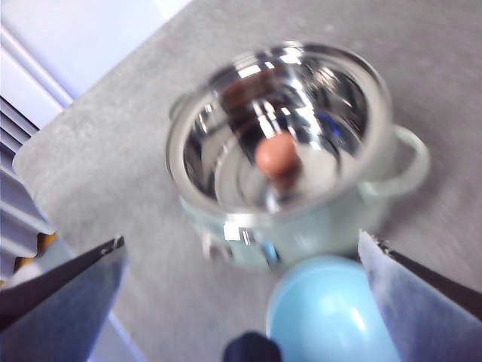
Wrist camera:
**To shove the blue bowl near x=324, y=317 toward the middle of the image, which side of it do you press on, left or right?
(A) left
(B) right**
(B)

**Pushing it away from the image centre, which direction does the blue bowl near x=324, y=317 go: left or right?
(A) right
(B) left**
(A)

